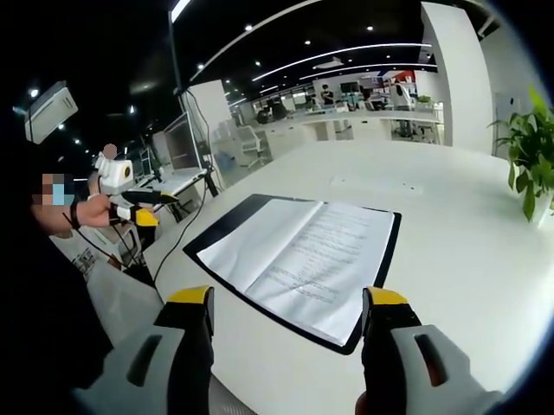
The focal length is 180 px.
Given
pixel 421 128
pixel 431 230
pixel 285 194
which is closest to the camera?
pixel 431 230

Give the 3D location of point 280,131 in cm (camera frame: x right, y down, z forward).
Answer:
(-4.7, -126.6, 271.9)

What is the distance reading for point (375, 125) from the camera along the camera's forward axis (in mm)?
1915

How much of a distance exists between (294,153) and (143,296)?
975mm

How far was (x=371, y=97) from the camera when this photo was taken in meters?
3.497

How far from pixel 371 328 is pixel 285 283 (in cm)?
23.3

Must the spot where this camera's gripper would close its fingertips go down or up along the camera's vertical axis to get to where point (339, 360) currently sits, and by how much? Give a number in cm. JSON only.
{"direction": "down", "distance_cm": 12.3}

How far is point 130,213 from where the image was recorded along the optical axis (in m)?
0.245

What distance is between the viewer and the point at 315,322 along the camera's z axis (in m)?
0.208

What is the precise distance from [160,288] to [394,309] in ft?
1.524

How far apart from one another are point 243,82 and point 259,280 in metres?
5.615

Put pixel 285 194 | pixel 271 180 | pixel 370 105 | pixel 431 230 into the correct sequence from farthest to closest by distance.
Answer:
pixel 370 105 > pixel 271 180 > pixel 285 194 > pixel 431 230

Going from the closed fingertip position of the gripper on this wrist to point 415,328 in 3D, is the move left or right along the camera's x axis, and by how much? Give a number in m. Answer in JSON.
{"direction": "right", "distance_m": 0.047}

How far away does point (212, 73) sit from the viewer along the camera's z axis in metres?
3.429

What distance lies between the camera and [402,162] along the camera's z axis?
1.898 feet

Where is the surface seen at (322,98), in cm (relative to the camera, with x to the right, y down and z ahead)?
(117.6, -345.6, 472.1)

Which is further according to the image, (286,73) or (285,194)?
(286,73)

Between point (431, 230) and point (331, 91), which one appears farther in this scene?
point (331, 91)

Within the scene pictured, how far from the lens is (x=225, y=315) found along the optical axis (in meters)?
0.259

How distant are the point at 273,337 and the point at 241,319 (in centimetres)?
6.5

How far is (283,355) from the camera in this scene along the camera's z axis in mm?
185

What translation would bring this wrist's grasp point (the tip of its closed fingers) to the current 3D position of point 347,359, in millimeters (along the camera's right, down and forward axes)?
(74, 120, 34)

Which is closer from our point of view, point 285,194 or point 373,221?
point 373,221

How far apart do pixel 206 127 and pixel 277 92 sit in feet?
7.961

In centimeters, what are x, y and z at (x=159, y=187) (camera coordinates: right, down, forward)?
(-56.5, -11.0, 68.9)

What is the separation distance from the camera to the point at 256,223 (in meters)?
0.476

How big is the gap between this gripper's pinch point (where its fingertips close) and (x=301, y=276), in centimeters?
17.0
